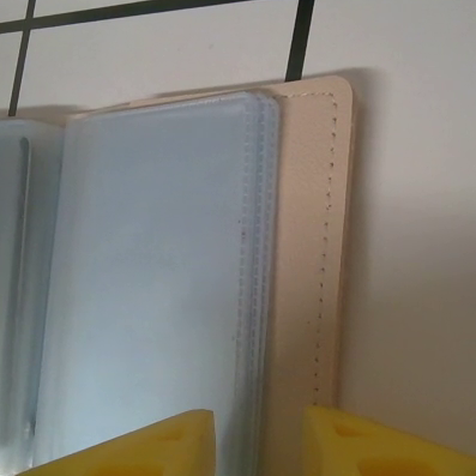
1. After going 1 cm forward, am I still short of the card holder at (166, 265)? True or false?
True
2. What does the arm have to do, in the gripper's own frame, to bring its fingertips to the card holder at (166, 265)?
Left by 2.1 cm; up by 2.3 cm; forward by 2.7 cm
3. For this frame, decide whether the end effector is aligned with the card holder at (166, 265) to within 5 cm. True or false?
True
